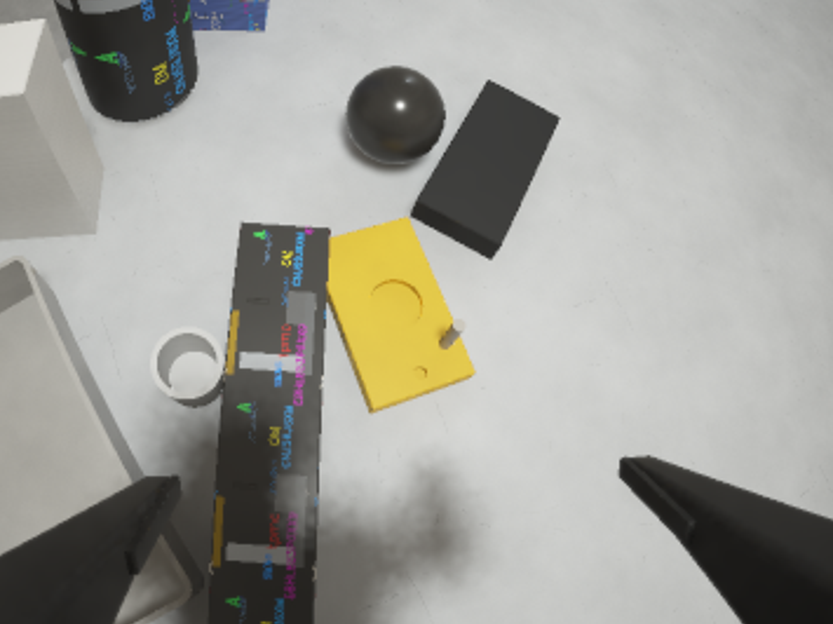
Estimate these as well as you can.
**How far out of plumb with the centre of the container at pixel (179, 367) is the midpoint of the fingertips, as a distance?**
96 mm.

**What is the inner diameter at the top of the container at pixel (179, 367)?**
28 mm.

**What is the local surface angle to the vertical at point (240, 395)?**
90 degrees.

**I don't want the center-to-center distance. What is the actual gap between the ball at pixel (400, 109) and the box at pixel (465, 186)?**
7 mm.

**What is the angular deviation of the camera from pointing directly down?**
24 degrees.

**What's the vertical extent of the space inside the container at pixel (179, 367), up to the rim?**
24 mm.

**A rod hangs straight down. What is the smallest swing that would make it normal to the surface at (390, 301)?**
0 degrees.

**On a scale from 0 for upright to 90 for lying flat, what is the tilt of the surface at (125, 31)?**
0 degrees.

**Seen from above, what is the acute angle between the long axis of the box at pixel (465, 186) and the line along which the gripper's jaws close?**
60 degrees.

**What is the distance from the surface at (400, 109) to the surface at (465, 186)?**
59 mm.

